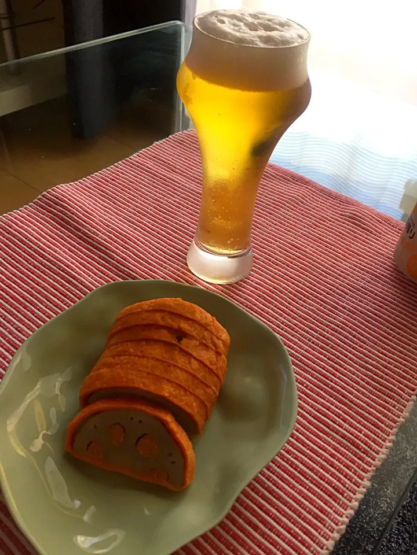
Operator: length the glass base please
Use inches. Reply in plain English.
Robot: About 2.0 inches, I think.
Operator: How long is it, the white foam head @ (248, 50), in inches? Reply in plain English.
Robot: About 3.1 inches, I think.
Operator: What would the beer glass @ (239, 123) measure tip to tip, in inches? Reply in plain English.
Robot: That's around 7.5 inches.
Operator: Camera distance of the white foam head @ (248, 50), in inches? Reply in plain English.
Robot: About 20.4 inches from the camera.
Operator: From where the camera stands, is the glass base or the beer glass @ (239, 123) closer? Reply in plain English.
Robot: I'd say the beer glass.
